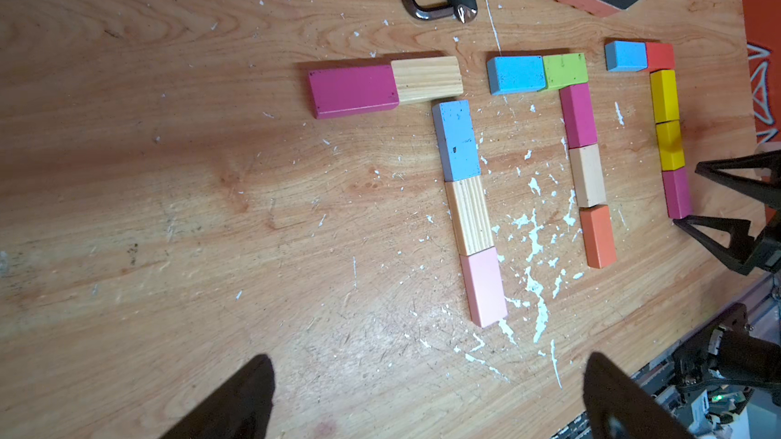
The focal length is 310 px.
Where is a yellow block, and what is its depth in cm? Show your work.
Position in the image: (667, 130)
Edges: (666, 122), (673, 170)
Size in the image = sqrt((673 - 666)^2 + (170 - 122)^2) = 49 px
Real size ≈ 5.9 cm
Depth = focal length * real size / size in the image = 310 * 5.9 / 49 = 37.3 cm
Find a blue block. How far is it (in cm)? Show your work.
Position in the image: (456, 138)
Edges: (438, 144), (475, 136)
Size in the image = sqrt((475 - 438)^2 + (144 - 136)^2) = 38 px
Real size ≈ 3.2 cm
Depth = focal length * real size / size in the image = 310 * 3.2 / 38 = 26.1 cm
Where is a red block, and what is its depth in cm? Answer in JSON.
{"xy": [660, 52], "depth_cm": 39.5}
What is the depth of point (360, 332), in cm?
23.1
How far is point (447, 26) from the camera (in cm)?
26.7
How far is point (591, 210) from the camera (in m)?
0.327
